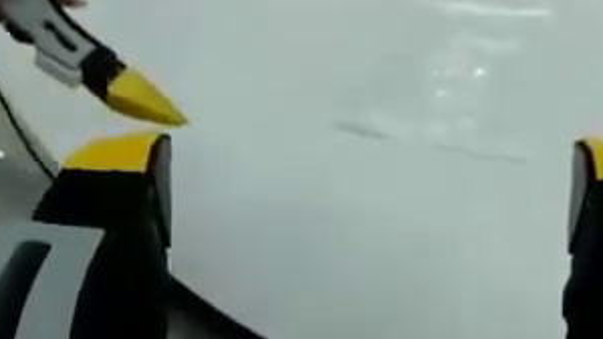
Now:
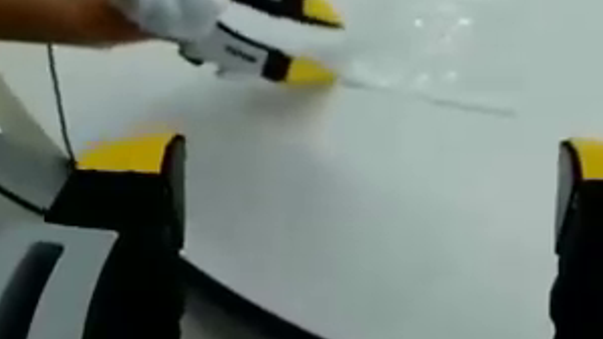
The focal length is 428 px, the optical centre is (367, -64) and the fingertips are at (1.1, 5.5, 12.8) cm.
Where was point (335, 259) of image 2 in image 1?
[339, 296]
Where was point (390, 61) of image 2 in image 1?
[401, 111]
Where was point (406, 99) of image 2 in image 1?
[417, 147]
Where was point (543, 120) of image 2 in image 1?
[554, 160]
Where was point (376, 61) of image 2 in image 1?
[387, 111]
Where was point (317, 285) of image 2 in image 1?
[320, 320]
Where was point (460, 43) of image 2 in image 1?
[472, 92]
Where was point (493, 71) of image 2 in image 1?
[503, 119]
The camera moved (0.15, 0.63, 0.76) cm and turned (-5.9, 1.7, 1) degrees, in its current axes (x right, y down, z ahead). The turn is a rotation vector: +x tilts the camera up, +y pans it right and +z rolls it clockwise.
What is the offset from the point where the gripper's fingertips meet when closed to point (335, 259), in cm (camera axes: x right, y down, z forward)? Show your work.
Match in image 1: (339, 296)
Lens distortion: too large to triangulate
Depth ≈ 21.8 cm
Right of the camera ≈ -2.1 cm
Down from the camera ≈ 20.9 cm
From the fingertips = (right, down, depth) - fingertips = (-2.1, 20.9, 21.8) - (1.1, 5.5, 12.8) = (-3.2, 15.4, 9.0) cm
Between the fingers? no
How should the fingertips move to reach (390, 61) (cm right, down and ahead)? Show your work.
Match in image 1: (401, 111)
Lens distortion: small
Without the rotation = (401, 111) rotated by (5.9, -1.7, -1) degrees = (390, 61)
Disparity in x = 390 - 390 = 0 px, too small to triangulate
Depth ≈ 36.7 cm
Right of the camera ≈ 2.0 cm
Down from the camera ≈ 11.1 cm
From the fingertips = (right, down, depth) - fingertips = (2.0, 11.1, 36.7) - (1.1, 5.5, 12.8) = (0.9, 5.6, 23.9) cm
Between the fingers? no
